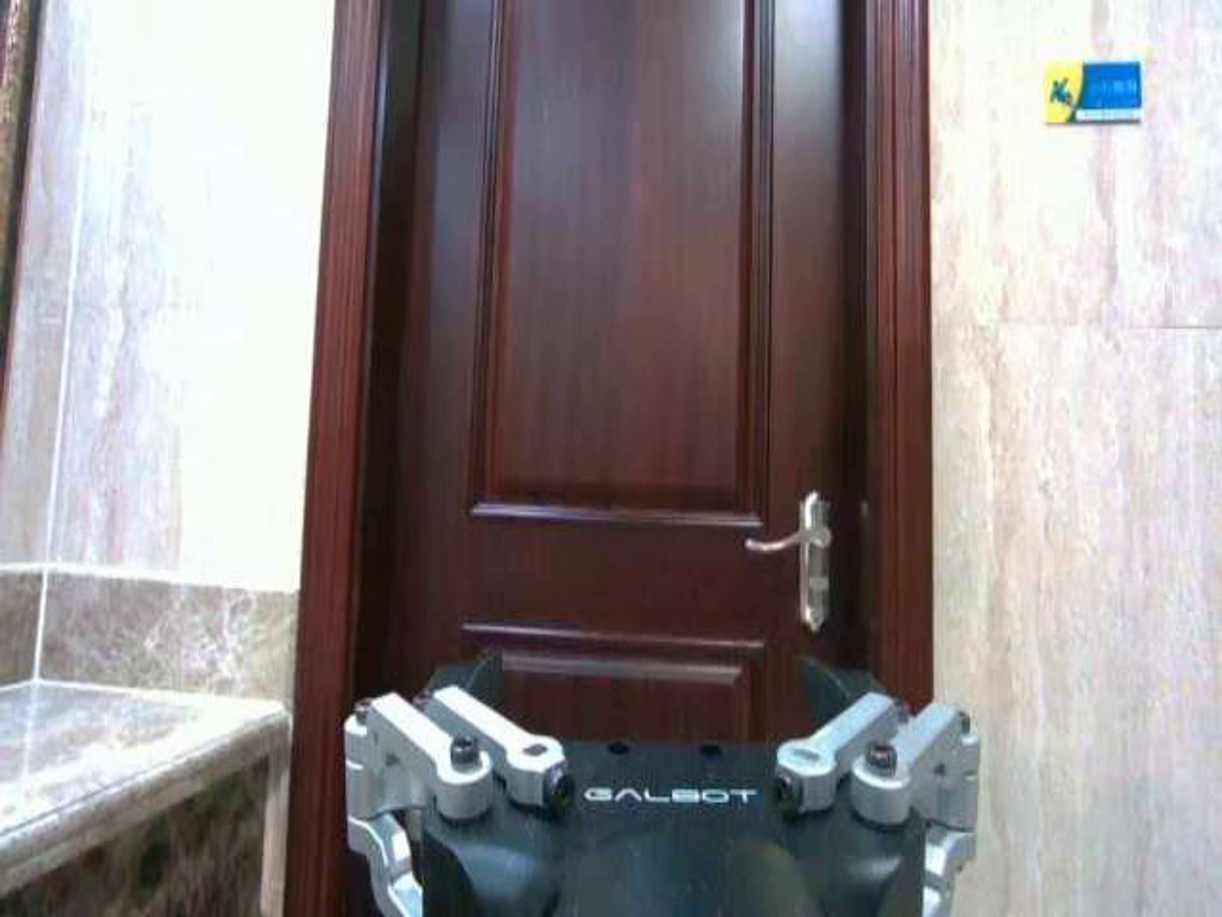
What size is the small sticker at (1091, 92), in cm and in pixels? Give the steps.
True span ≈ 12.1 cm
Opposite edges: (1045, 92), (1140, 92)
Span in the image = 1140 - 1045 = 95 px
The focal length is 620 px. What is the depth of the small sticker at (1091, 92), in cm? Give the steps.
Distance = focal length * true span / span in the image = 620 * 12.1 / 95 = 79.0 cm
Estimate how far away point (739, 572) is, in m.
0.907
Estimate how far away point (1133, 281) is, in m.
0.809
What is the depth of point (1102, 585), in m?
0.779
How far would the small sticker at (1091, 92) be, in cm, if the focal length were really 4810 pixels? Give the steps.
Distance = focal length * true span / span in the image = 4810 * 12.1 / 95 = 612.6 cm
